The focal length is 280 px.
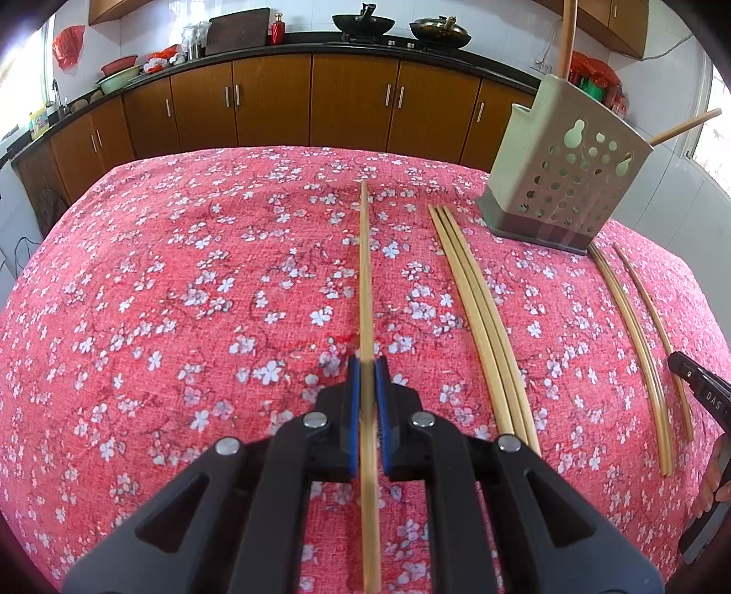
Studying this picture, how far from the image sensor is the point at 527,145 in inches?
6.15

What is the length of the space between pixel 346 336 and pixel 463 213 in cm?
15.9

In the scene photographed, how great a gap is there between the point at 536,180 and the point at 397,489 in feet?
0.718

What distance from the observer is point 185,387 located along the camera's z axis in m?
0.109

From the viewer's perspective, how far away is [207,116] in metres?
1.031

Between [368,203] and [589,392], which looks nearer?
[589,392]

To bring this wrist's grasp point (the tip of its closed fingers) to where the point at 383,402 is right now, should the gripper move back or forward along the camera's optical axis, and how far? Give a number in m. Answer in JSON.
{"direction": "back", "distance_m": 0.049}

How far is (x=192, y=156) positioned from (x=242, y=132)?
1163mm

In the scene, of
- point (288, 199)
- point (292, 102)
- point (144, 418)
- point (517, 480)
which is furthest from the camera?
point (292, 102)

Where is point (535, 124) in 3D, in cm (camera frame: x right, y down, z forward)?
(12.0, -12.2, 14.1)

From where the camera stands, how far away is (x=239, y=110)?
3.386 ft

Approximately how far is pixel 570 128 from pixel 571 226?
0.330ft

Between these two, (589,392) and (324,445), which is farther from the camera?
(589,392)

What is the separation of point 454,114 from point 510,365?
1.331 meters

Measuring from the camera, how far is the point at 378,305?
0.501ft

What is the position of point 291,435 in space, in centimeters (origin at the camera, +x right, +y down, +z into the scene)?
(-1.9, 3.5, 6.4)

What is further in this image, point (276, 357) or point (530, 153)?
point (530, 153)

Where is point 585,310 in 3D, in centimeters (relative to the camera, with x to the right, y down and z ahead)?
(17.4, 1.0, 17.1)

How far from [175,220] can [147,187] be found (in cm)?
10.1

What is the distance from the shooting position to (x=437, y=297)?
0.529 feet

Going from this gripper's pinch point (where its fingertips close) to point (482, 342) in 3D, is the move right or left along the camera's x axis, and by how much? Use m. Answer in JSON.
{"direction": "right", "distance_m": 0.064}

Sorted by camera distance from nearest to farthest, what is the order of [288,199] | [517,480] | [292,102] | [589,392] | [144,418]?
1. [517,480]
2. [144,418]
3. [589,392]
4. [288,199]
5. [292,102]

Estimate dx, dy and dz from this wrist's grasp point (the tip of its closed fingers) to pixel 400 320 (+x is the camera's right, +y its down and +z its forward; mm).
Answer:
(20, -23, 18)

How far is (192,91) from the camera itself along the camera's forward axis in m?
0.899

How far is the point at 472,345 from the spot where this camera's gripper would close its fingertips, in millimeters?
61

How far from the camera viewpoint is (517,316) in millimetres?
160

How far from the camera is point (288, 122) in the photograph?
1.113m
